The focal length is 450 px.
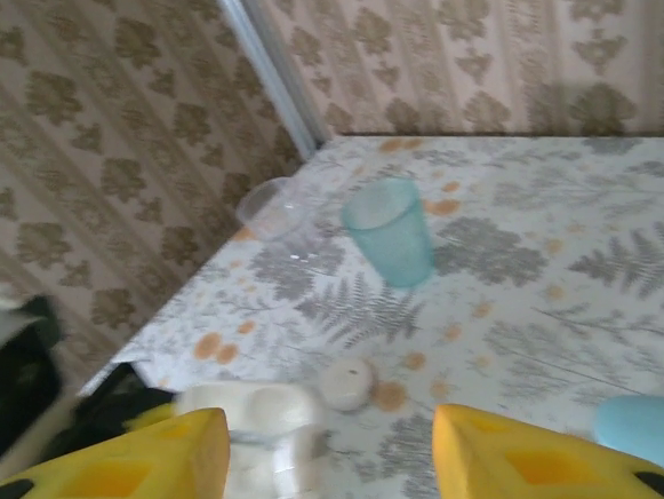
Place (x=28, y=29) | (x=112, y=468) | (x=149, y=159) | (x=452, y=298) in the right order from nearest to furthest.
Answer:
1. (x=112, y=468)
2. (x=452, y=298)
3. (x=28, y=29)
4. (x=149, y=159)

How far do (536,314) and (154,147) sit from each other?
0.581m

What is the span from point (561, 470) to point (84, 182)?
2.257ft

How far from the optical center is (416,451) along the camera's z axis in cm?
34.3

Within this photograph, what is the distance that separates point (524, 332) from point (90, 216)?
585 mm

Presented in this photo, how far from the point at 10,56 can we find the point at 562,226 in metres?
0.668

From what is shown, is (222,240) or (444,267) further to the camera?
(222,240)

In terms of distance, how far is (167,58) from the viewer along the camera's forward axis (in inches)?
26.56

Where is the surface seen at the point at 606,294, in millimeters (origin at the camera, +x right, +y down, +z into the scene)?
(228, 38, 371)

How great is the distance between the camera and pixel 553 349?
1.167ft

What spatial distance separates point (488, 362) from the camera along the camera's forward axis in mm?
371

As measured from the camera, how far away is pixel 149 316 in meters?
0.723

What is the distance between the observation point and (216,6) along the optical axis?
713 mm

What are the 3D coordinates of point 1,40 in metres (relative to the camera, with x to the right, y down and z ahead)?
(-0.401, -0.253, 0.535)

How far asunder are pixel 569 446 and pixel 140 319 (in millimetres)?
735

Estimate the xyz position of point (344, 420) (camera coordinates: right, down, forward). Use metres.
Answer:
(0.011, 0.150, 0.389)

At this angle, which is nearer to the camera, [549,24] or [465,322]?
[465,322]

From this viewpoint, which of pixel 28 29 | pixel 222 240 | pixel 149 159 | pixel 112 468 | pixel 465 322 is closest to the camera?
pixel 112 468

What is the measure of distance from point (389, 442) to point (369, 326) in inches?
4.89

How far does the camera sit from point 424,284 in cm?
46.5

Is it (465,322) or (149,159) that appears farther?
(149,159)

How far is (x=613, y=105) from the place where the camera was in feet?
1.637

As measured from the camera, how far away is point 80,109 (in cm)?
60.6
